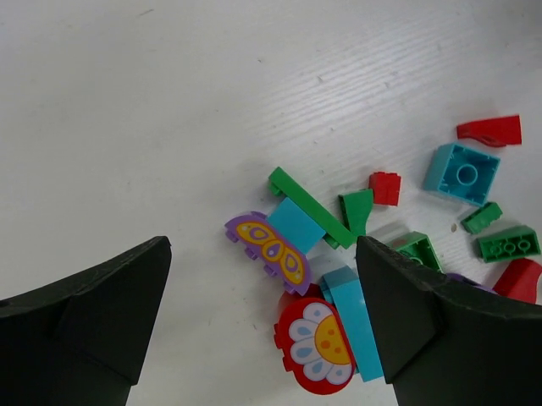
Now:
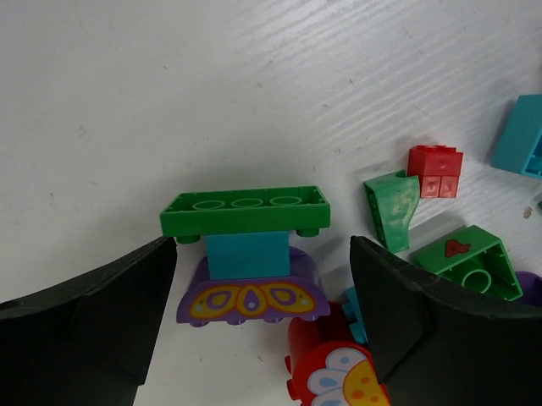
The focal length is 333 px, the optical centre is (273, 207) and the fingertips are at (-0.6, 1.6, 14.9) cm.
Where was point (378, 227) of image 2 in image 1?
[346, 225]
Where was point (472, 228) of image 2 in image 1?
[412, 232]
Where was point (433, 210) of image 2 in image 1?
[386, 218]
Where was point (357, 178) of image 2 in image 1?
[334, 192]
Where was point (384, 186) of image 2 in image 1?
[350, 194]
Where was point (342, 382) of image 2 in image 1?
[314, 332]
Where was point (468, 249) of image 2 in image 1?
[406, 242]
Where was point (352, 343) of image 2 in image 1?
[323, 301]
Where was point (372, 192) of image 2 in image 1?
[342, 199]
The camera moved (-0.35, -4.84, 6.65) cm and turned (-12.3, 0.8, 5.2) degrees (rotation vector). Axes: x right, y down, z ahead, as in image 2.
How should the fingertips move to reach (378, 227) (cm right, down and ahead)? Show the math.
In image 1: (346, 225)
Lens distortion: small
With the camera's turn undone = (346, 225) rotated by (12.3, -0.8, -5.2) degrees = (340, 147)
Shift in y = 147 - 227 = -80 px
Pixels from centre = 147 - 207 = -60 px
Depth = (focal length * move down - pixels from centre * move ahead) / shift = (333 * (-4.84) - (-60) * 6.65) / (-80) = (-1611.72 - (-399)) / (-80) = -1212.72 / (-80) = 15.2 cm
Right of the camera = (x - centre x) * depth / focal length = (378 - 273) * 15.2 / 333 = 4.8 cm
Down from the camera = (y - centre y) * depth / focal length = (227 - 207) * 15.2 / 333 = 0.9 cm
Offset = (right, down, depth) - fingertips = (4.8, 0.9, 15.2) - (-0.6, 1.6, 14.9) = (5.4, -0.7, 0.3) cm
Would the fingertips close on that exact spot? no
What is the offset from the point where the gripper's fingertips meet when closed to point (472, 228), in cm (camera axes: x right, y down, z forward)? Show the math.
In image 1: (412, 232)
Lens distortion: small
With the camera's turn undone = (412, 232) rotated by (12.3, -0.8, -5.2) degrees = (406, 148)
Shift in y = 148 - 228 = -80 px
Pixels from centre = 148 - 207 = -59 px
Depth = (focal length * move down - pixels from centre * move ahead) / shift = (333 * (-4.84) - (-59) * 6.65) / (-80) = (-1611.72 - (-392.35)) / (-80) = -1219.37 / (-80) = 15.2 cm
Right of the camera = (x - centre x) * depth / focal length = (472 - 273) * 15.2 / 333 = 9.1 cm
Down from the camera = (y - centre y) * depth / focal length = (228 - 207) * 15.2 / 333 = 1.0 cm
Offset = (right, down, depth) - fingertips = (9.1, 1.0, 15.2) - (-0.6, 1.6, 14.9) = (9.7, -0.6, 0.3) cm
Would the fingertips close on that exact spot? no
